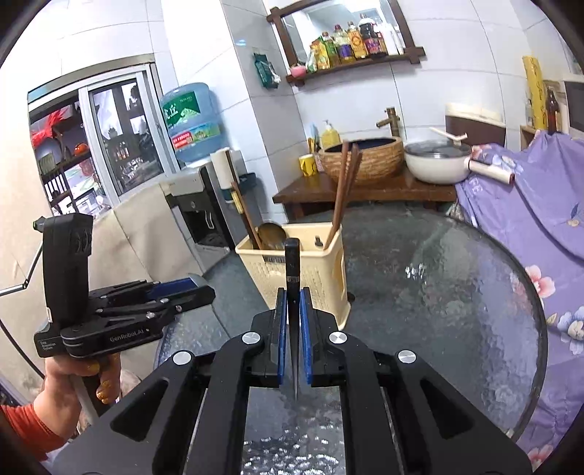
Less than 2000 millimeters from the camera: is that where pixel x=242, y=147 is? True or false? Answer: true
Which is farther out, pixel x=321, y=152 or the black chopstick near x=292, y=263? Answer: pixel x=321, y=152
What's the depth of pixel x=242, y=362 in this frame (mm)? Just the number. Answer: 66
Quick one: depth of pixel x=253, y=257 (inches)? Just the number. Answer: 12.0
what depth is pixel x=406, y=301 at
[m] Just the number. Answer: 0.334
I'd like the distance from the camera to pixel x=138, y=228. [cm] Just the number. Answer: 94.5
